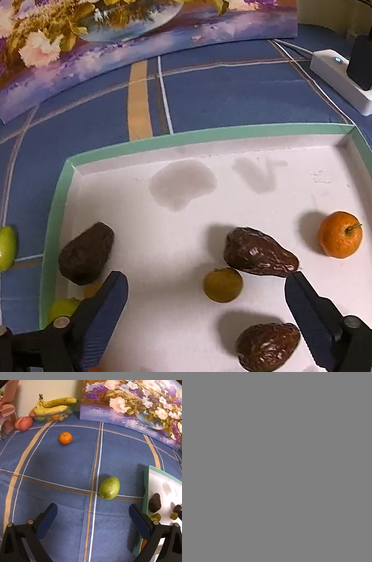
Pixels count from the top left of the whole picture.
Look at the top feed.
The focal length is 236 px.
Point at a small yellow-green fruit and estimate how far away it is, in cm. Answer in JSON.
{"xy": [223, 284], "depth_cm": 14.9}
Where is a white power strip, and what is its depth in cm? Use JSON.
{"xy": [345, 80], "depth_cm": 22.8}
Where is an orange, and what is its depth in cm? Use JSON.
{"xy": [340, 234], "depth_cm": 14.7}
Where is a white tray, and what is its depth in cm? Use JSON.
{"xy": [206, 132], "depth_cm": 19.8}
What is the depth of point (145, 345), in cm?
15.4
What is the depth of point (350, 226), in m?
0.147
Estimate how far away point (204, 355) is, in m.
0.148
